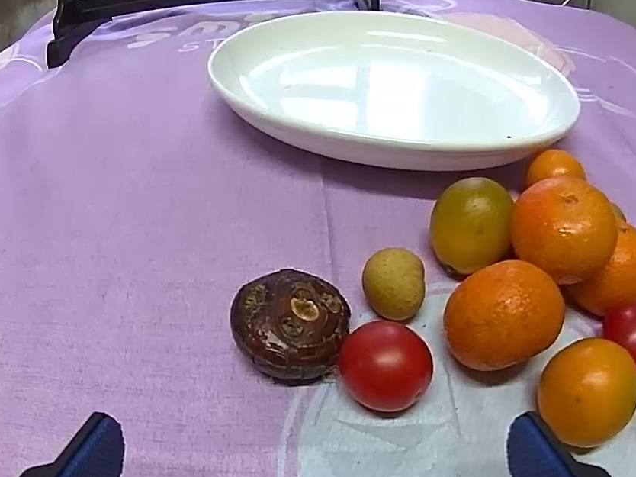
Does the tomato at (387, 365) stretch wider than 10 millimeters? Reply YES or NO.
YES.
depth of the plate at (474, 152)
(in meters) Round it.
Close to 0.21 meters.
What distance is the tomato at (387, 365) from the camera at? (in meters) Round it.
0.15 meters from the camera.
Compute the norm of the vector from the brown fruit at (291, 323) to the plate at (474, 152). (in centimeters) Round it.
It's about 13 centimeters.
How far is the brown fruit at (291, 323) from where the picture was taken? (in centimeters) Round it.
It's about 16 centimeters away.
